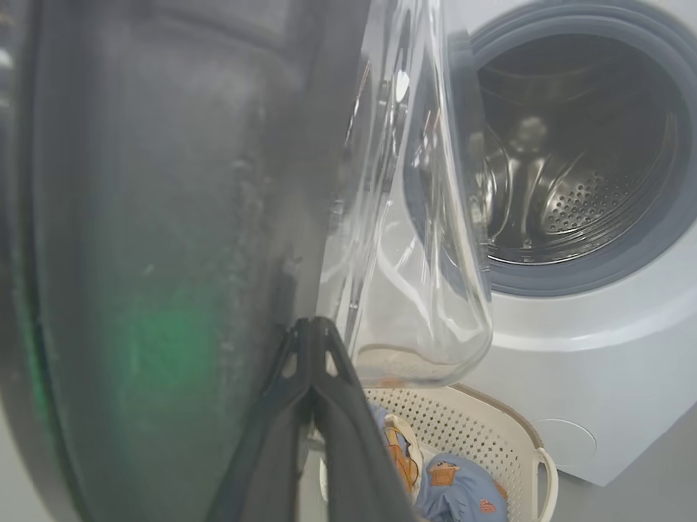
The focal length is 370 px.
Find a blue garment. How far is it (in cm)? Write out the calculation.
Position in the image: (460, 502)
Opposite edges: (422, 483), (507, 511)
Span in the image = sqrt((507 - 422)**2 + (511 - 483)**2) = 89 px
Physical span ~ 11.8 cm
Distance = focal length * physical span / span in the image = 370 * 11.8 / 89 = 49.1 cm
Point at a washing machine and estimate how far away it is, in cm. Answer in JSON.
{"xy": [640, 186], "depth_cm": 39.4}
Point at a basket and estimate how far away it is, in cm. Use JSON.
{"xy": [470, 426], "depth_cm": 57.3}
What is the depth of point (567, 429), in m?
0.540
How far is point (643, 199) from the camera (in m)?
0.398
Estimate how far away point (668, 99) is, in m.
0.340
